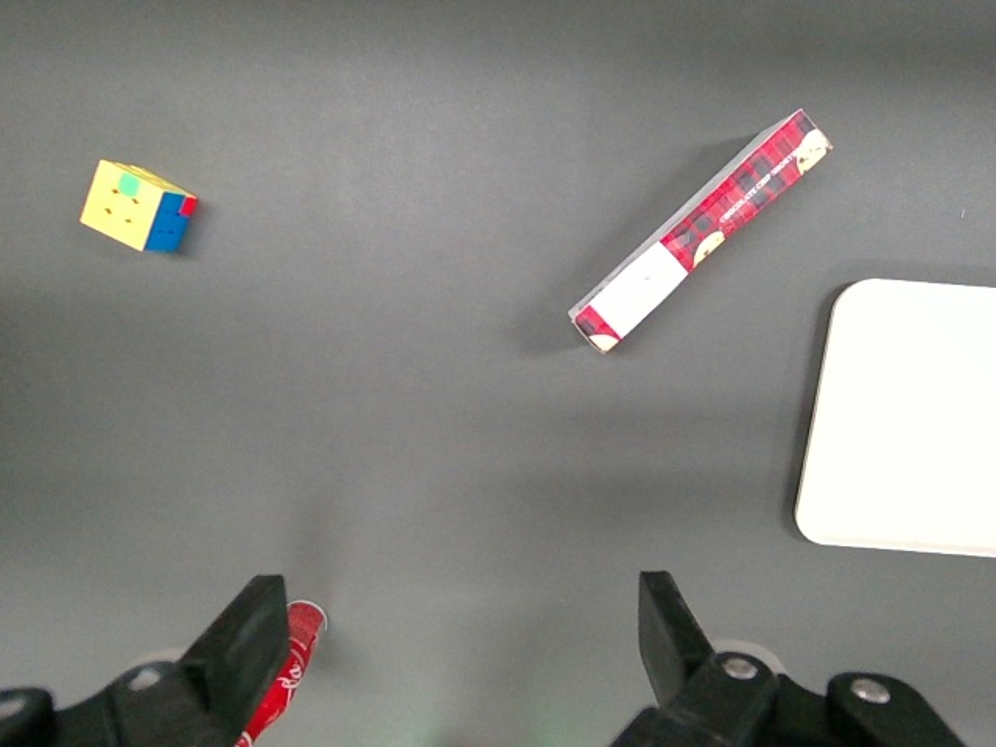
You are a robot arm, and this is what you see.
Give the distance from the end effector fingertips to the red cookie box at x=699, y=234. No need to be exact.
38 cm.
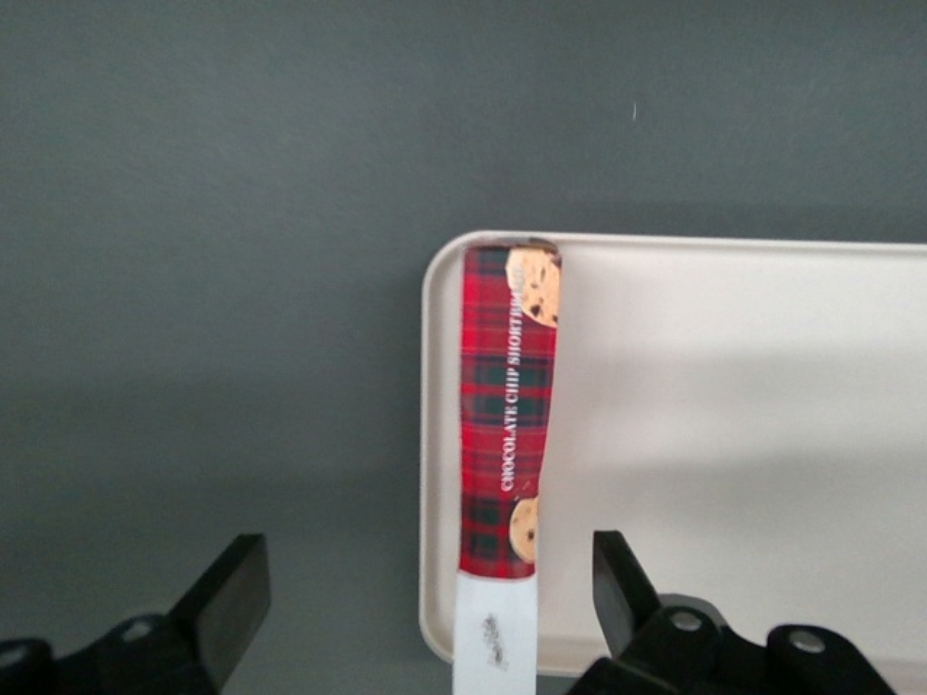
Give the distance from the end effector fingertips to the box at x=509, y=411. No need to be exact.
6 cm.
